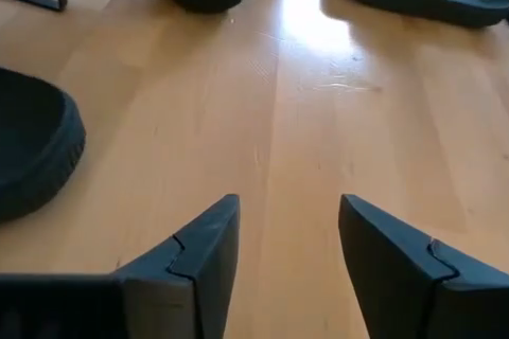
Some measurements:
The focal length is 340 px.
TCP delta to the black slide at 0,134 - 5 in to the left, then 0 in up, then 2 in forward
